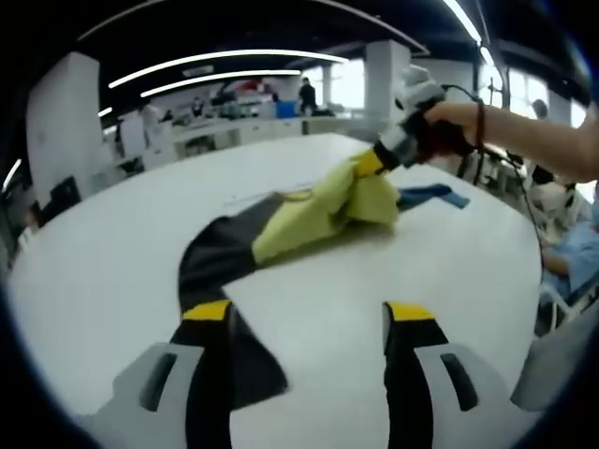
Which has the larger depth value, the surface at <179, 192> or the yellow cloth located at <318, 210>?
surface at <179, 192>

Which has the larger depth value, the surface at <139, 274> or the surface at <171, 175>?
surface at <171, 175>

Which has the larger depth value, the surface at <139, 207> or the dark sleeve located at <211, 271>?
surface at <139, 207>

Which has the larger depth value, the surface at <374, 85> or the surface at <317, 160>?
surface at <374, 85>

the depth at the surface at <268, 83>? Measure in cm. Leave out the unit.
484.3

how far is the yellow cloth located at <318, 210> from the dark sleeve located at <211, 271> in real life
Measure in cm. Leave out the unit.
16.9

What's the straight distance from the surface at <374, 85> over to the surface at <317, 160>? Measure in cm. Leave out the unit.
441.6

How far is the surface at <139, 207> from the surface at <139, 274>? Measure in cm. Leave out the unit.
29.6

